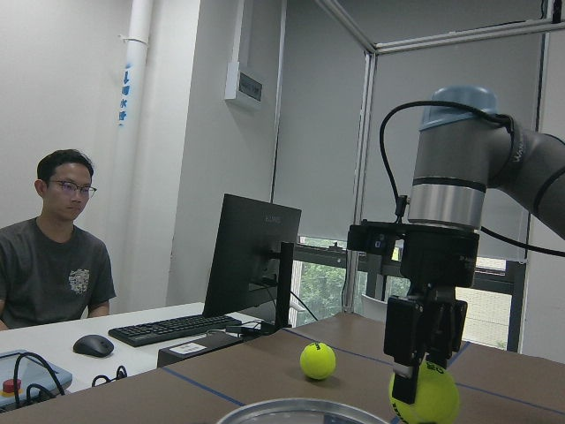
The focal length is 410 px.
Can you estimate how far pixel (125,384) is from the holder at (305,402) in m?
0.29
How far off is the holder at (305,402) from whoever took this picture in m?
0.63
depth from camera for pixel (79,346)
(in m)
1.04
